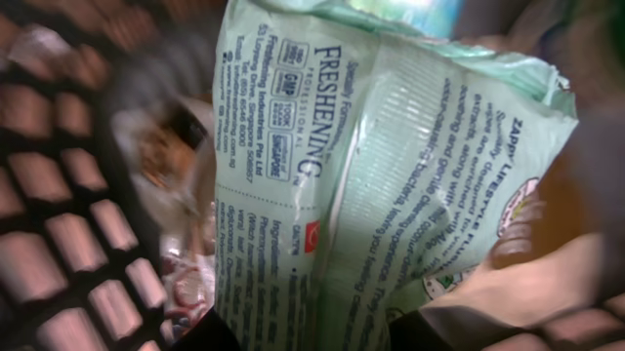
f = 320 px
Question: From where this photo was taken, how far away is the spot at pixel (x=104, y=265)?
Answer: approximately 5.8 inches

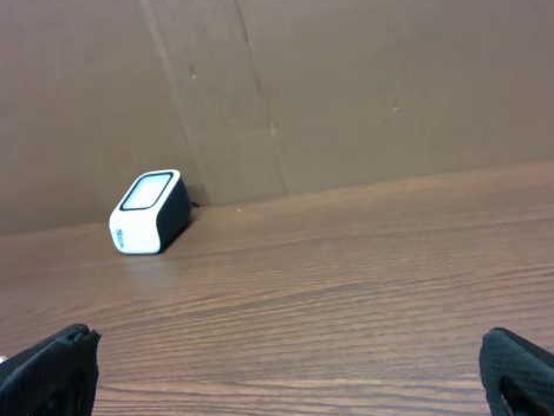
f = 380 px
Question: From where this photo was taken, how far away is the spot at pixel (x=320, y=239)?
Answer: approximately 19.7 inches

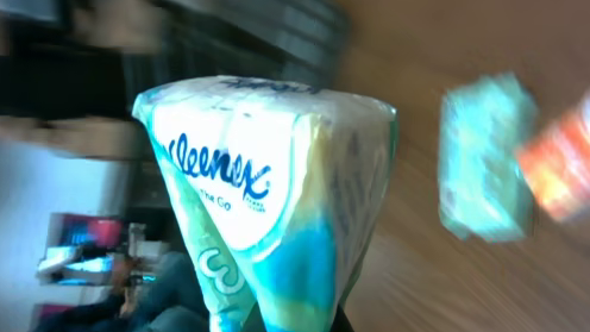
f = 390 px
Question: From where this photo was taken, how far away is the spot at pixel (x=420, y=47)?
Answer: approximately 17.1 inches

